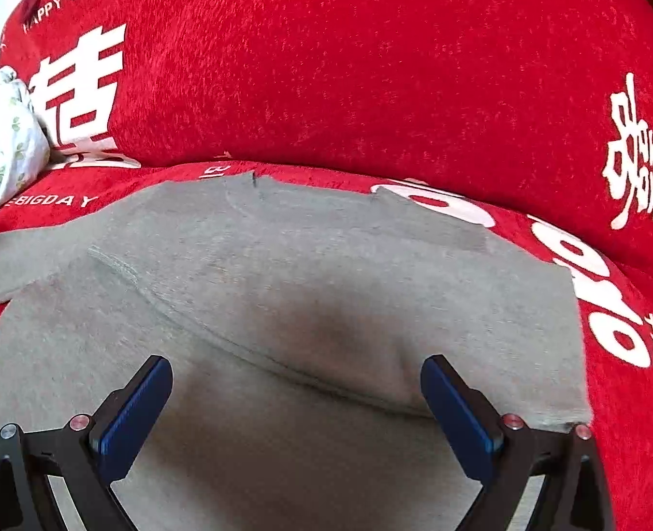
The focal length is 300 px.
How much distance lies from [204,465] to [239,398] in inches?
1.52

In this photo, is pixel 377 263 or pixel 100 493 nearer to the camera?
pixel 100 493

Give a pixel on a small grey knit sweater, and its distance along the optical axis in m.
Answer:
(303, 292), 0.185 m

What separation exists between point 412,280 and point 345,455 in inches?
4.78

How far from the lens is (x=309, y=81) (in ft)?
0.85

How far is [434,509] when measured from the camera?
0.09 meters

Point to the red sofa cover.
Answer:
(351,64)

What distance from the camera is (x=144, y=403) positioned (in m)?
0.08

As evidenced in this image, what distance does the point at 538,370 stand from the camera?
0.14m

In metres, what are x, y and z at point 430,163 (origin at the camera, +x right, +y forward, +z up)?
(0.114, 0.297, 0.110)

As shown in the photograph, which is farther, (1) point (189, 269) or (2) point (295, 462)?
(1) point (189, 269)

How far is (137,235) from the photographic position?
221 mm

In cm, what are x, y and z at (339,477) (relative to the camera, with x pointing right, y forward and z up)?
(0.8, 10.6, -9.2)

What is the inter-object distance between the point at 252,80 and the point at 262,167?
0.11 m

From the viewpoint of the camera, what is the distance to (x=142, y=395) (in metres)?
0.08

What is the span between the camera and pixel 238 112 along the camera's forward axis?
29.7 centimetres

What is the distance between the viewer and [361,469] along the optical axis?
0.11m

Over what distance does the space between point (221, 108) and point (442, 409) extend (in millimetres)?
350

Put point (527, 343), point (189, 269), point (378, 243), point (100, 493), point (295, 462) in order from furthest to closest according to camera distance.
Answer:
1. point (378, 243)
2. point (189, 269)
3. point (527, 343)
4. point (295, 462)
5. point (100, 493)
